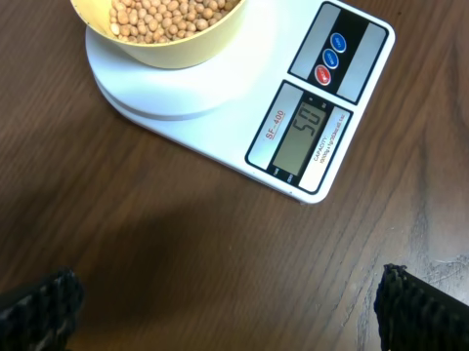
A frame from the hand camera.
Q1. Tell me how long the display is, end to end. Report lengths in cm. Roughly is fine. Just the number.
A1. 5

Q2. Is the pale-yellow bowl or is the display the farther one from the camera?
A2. display

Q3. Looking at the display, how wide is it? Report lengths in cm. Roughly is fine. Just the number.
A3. 2

